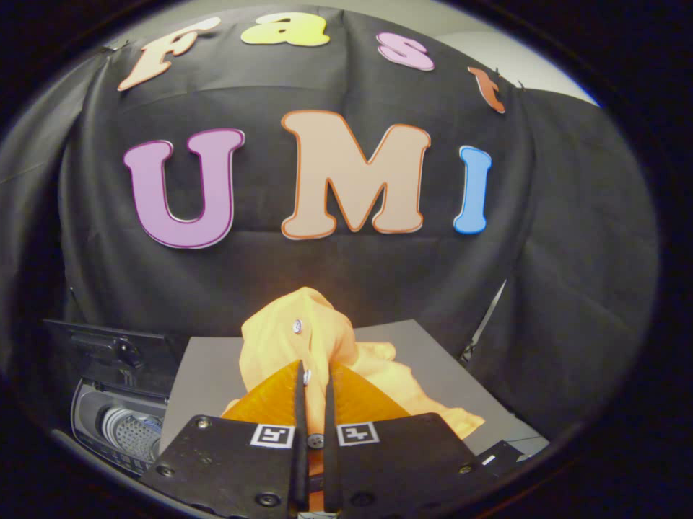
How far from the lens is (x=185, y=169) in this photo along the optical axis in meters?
0.372

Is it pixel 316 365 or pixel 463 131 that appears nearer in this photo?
pixel 316 365

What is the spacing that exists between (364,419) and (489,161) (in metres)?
0.712

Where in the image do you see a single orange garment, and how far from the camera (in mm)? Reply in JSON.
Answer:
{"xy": [315, 347], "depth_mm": 133}

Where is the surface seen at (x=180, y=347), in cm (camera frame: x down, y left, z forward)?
(31.4, 51.4, 55.6)

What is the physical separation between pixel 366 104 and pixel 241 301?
60.9cm

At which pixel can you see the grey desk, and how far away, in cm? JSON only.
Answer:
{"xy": [198, 375], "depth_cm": 22.0}

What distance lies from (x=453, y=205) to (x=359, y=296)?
362mm

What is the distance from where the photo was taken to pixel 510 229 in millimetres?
634

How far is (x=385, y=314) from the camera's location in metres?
0.650

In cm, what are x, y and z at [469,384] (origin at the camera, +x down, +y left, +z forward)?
(18.3, -16.8, 23.7)

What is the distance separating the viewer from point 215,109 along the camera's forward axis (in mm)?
325

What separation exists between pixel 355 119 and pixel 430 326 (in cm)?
71.2

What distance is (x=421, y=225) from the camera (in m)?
0.545

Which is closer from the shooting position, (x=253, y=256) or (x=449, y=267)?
(x=253, y=256)

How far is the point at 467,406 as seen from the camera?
20.0 centimetres

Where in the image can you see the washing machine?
(123, 426)

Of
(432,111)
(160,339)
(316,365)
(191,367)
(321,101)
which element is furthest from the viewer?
(160,339)

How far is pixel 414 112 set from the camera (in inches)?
16.73

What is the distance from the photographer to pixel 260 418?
6.7 centimetres
